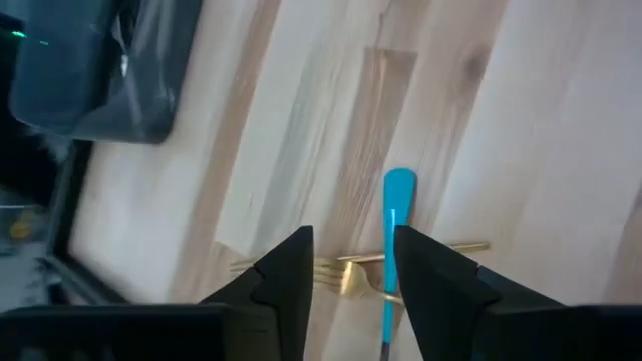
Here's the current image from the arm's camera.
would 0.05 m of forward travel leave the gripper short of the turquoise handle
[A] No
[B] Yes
[B]
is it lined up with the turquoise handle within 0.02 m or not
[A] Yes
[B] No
[B]
